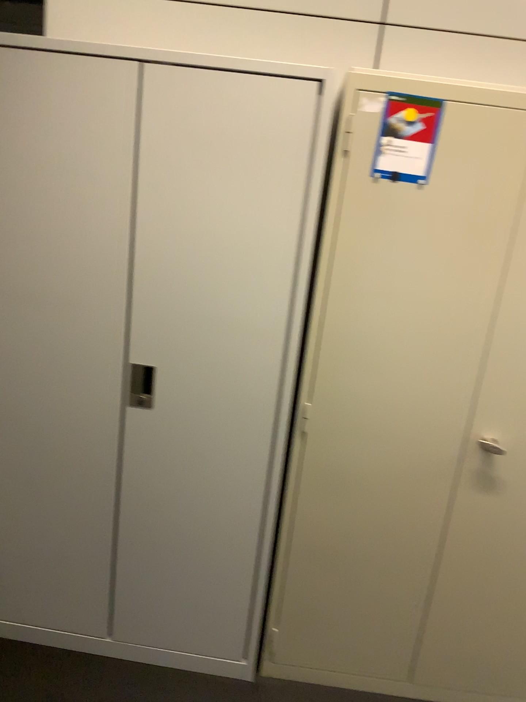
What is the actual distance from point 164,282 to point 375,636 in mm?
1319

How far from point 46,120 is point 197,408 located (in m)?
0.89

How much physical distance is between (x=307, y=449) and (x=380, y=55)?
1.30m

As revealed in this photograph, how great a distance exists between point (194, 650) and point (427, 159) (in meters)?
1.69

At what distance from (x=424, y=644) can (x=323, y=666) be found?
0.34 meters

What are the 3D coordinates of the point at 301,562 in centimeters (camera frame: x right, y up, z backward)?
(12, -69, -185)

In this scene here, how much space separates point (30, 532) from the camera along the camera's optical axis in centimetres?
190

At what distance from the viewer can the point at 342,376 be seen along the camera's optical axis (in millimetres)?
1683

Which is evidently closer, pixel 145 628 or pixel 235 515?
pixel 235 515

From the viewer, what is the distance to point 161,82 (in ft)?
4.91

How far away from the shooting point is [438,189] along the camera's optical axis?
152 centimetres

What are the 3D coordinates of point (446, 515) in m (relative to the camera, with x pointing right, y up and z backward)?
(0.56, -0.52, -1.76)

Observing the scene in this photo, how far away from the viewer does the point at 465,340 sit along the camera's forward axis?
1624 millimetres

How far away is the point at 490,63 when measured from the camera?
1.89 meters

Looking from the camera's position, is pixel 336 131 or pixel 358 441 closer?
pixel 336 131

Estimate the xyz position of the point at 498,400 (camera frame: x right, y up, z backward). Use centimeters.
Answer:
(67, -16, -166)

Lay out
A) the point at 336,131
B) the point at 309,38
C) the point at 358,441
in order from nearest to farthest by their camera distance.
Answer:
the point at 336,131 < the point at 358,441 < the point at 309,38

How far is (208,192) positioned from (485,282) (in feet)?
2.57

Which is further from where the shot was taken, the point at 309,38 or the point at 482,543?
the point at 309,38

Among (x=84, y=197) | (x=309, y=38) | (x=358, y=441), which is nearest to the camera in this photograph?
(x=84, y=197)

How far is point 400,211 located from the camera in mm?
1548

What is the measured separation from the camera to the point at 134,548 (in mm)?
1870

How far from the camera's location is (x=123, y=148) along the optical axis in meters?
1.55
